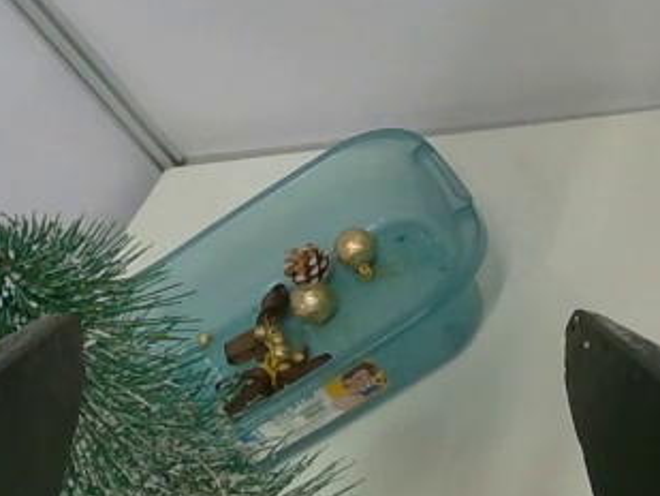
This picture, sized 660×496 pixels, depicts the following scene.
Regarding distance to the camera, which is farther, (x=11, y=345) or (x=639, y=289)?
(x=639, y=289)

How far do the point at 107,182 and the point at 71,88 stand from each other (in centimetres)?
12.6

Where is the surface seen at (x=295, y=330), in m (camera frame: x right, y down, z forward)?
(-0.031, 0.074, 0.752)

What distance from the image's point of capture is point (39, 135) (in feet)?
3.28

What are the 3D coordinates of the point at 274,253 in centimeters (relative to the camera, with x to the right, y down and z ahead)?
(-5.3, 0.5, 79.5)

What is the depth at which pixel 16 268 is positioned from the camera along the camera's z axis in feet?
0.63

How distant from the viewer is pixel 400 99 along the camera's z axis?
0.86 metres

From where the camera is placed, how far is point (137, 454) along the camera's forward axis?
0.23 m

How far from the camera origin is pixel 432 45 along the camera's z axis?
78.5 cm

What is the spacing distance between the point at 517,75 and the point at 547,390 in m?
0.32

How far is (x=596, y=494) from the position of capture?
133 millimetres

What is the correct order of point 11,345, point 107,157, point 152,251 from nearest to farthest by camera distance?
1. point 11,345
2. point 152,251
3. point 107,157

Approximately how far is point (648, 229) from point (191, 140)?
626 mm

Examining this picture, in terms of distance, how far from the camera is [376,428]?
635 mm

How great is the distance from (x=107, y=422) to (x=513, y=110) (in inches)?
25.81

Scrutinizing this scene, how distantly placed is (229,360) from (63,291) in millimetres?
568

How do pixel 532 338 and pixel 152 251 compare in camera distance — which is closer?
pixel 532 338

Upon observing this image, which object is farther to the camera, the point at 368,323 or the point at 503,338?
the point at 368,323

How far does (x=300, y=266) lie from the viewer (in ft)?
2.49

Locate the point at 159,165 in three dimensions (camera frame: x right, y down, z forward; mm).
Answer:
(-231, -111, 1128)

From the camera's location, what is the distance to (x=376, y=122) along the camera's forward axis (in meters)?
0.90

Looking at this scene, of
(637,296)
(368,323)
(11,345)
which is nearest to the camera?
(11,345)

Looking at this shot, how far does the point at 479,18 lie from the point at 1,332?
2.048ft
